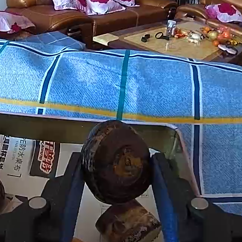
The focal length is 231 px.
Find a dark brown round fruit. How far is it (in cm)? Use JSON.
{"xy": [116, 167], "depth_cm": 10.7}
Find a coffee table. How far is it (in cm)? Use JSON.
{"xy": [173, 39], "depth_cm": 153.3}
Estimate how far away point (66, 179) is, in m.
0.091
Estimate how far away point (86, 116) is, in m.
0.221
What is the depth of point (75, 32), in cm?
186.8
